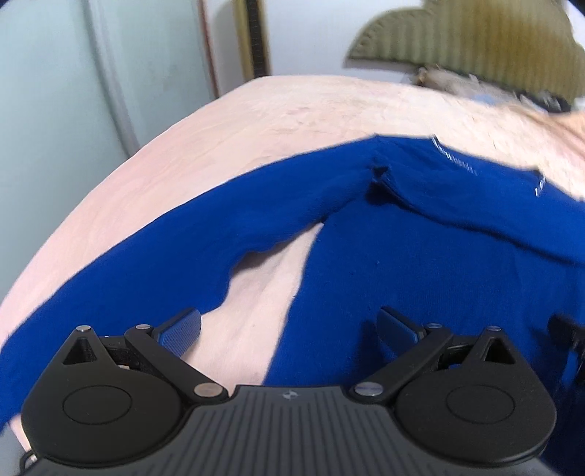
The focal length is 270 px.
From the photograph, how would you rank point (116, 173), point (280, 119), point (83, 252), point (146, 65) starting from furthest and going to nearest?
1. point (146, 65)
2. point (280, 119)
3. point (116, 173)
4. point (83, 252)

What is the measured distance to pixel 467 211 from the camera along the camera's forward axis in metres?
0.240

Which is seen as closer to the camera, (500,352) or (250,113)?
(500,352)

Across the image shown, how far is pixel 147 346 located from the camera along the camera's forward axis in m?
0.078

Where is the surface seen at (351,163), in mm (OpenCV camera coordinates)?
(65, -89, 292)

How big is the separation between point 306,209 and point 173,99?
3.758 feet

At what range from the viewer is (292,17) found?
3.439 ft

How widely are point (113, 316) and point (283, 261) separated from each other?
13.7 cm

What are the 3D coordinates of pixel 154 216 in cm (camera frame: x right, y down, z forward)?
(-14.0, -2.8, 25.6)

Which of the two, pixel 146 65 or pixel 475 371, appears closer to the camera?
pixel 475 371

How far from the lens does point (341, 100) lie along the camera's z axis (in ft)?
1.617

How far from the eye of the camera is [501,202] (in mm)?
249

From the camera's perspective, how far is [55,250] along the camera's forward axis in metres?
0.229

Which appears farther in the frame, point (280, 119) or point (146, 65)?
point (146, 65)

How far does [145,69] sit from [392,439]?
1170 millimetres

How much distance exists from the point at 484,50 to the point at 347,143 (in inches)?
57.56

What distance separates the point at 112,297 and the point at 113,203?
6.21 inches

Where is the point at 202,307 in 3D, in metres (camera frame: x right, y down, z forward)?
(-0.062, 0.043, 0.182)

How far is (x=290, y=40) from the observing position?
1142mm

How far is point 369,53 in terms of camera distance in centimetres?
111.7

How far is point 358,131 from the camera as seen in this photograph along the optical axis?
0.381m

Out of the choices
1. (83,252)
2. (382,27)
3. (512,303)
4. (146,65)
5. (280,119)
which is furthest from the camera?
(382,27)

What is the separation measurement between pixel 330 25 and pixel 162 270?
144.4 centimetres
